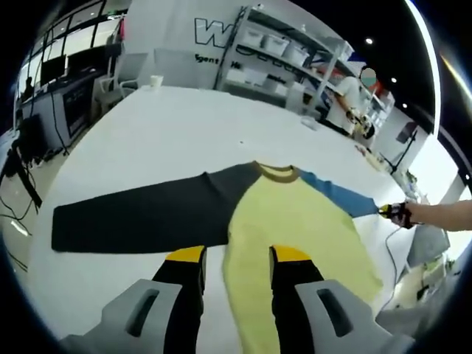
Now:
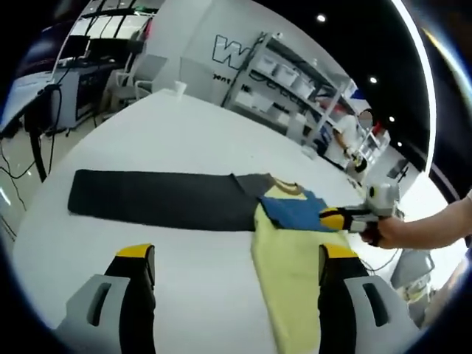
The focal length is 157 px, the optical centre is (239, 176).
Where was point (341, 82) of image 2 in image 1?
[336, 45]
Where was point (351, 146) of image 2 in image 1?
[355, 108]
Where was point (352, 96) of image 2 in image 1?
[349, 59]
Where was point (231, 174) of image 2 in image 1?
[204, 173]
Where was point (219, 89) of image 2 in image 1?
[208, 71]
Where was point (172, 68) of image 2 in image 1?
[156, 61]
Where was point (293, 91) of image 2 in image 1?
[286, 60]
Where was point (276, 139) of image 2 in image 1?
[272, 115]
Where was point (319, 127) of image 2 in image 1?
[320, 94]
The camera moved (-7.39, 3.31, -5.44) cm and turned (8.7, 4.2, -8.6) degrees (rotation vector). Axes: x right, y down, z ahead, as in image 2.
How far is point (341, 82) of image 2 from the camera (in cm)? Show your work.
In image 1: (336, 45)
Lens distortion: too large to triangulate
Depth ≈ 207.5 cm
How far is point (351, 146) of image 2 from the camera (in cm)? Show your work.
In image 1: (355, 108)
Lens distortion: too large to triangulate
Depth ≈ 138.5 cm
